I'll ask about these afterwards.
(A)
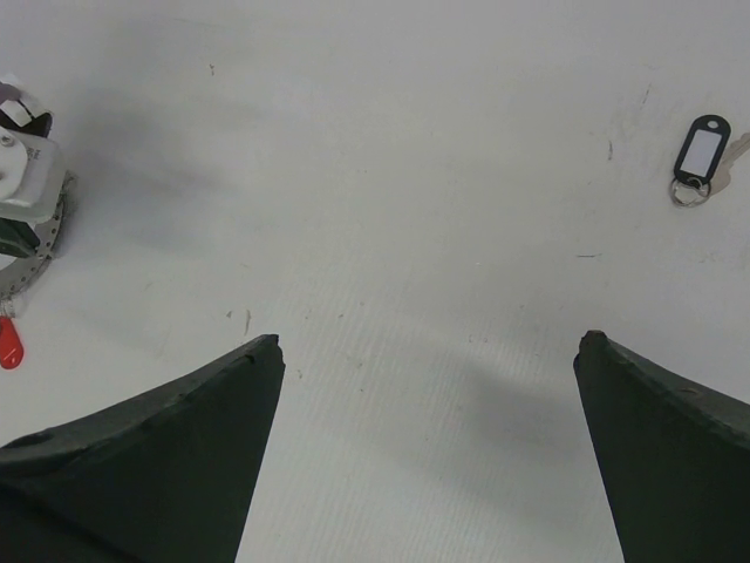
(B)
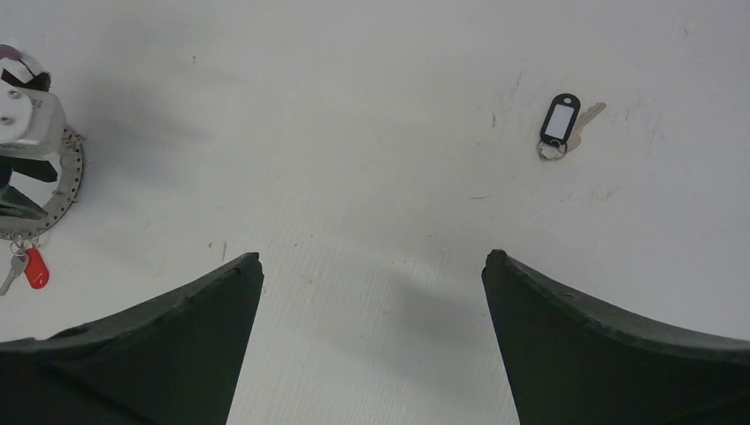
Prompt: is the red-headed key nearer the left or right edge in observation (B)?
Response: left

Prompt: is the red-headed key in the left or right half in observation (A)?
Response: left

